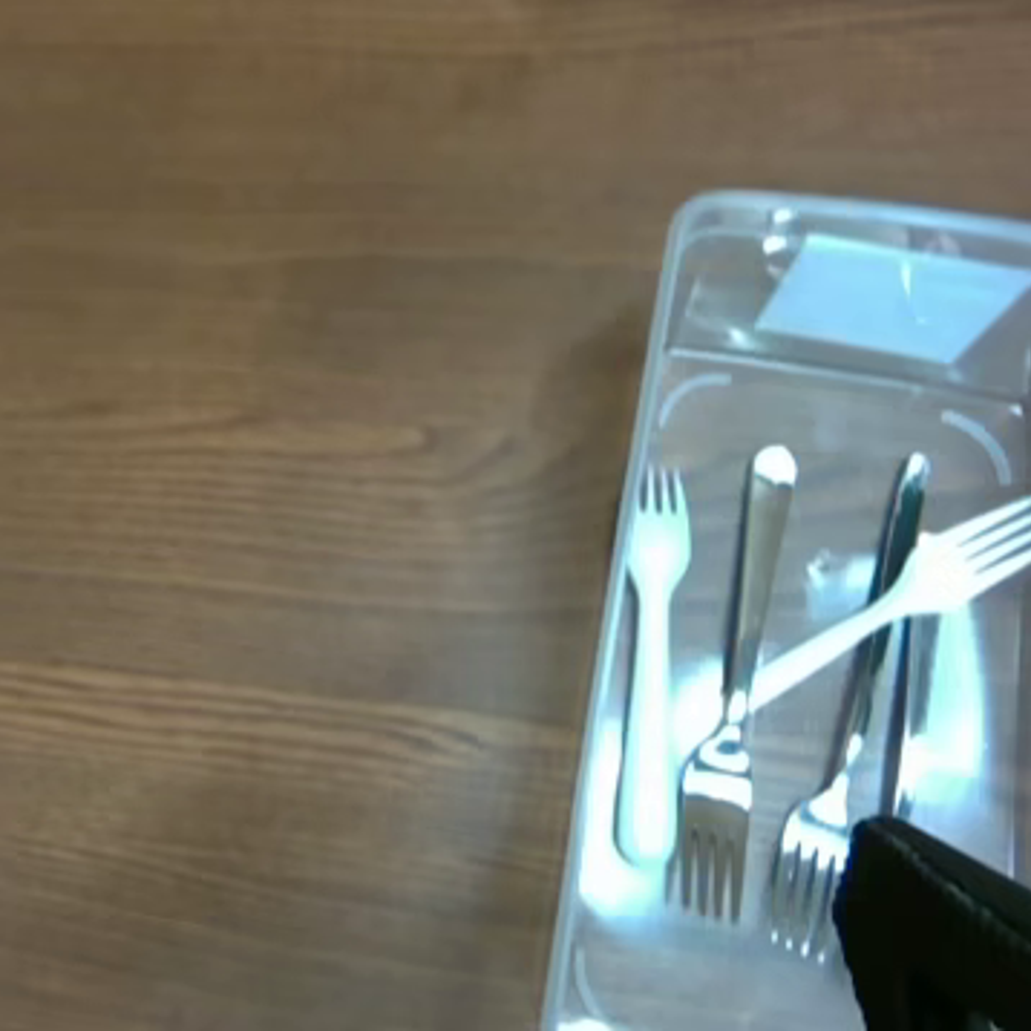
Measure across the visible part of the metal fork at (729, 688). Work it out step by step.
True size ≈ 18.8 cm
Edges: (701, 913), (760, 453)
Size in pixels = √((760 - 701)² + (913 - 453)²) = 464 px
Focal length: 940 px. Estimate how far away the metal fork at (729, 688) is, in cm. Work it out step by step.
Depth = focal length · true size / size in pixels = 940 · 18.8 / 464 = 38.1 cm
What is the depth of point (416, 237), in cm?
44.8
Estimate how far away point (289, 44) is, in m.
0.488
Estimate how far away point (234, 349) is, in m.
0.437
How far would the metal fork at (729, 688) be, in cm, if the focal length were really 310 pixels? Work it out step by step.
Depth = focal length · true size / size in pixels = 310 · 18.8 / 464 = 12.6 cm
